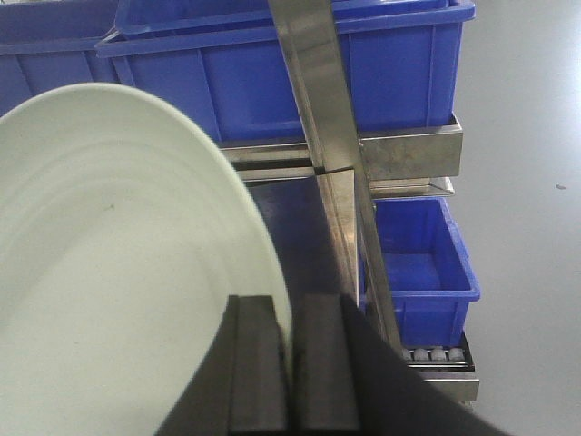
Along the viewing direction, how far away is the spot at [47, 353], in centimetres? 18.4 cm
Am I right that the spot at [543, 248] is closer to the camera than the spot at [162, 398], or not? Nope
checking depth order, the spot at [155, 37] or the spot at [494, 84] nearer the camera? The spot at [155, 37]
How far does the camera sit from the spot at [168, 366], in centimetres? 16.6 cm
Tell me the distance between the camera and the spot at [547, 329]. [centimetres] 118.1 cm
